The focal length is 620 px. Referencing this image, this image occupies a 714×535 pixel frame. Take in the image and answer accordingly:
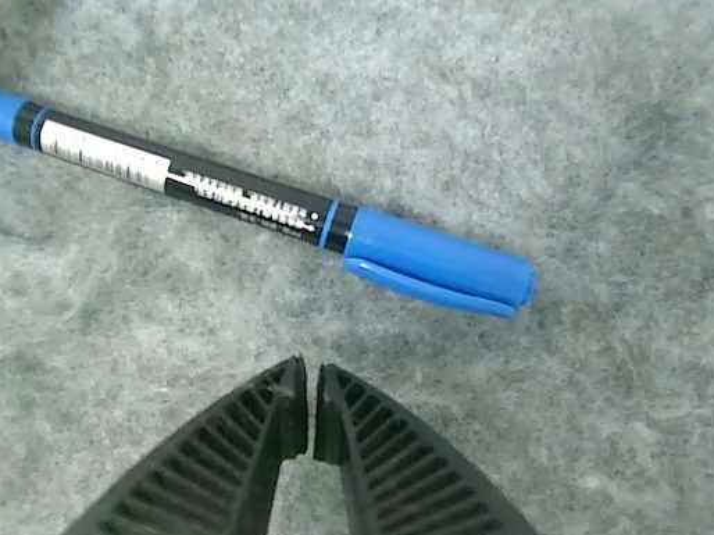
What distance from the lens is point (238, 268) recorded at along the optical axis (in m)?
0.137

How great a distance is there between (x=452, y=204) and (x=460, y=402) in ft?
0.143

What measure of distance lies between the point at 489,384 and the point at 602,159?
57 millimetres

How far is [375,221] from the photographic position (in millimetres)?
125

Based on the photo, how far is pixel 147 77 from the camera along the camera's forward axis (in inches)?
5.59

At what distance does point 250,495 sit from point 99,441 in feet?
0.181

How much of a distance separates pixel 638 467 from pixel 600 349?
0.026 m

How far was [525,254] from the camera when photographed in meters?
0.139

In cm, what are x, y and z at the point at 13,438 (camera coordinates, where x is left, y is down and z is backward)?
(7.2, 3.6, -13.2)

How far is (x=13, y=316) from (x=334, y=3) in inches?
3.90

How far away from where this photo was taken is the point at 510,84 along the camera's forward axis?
5.67 inches

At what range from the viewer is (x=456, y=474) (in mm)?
96

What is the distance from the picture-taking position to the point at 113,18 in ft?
0.469

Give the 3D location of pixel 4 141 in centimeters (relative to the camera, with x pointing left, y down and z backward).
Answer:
(7.7, -2.8, -13.9)

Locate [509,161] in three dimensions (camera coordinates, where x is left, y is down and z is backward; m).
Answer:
(-0.034, -0.024, -0.142)

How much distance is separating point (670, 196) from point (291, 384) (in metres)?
0.094

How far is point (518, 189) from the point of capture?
0.462ft

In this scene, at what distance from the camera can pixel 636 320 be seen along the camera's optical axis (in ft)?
0.451
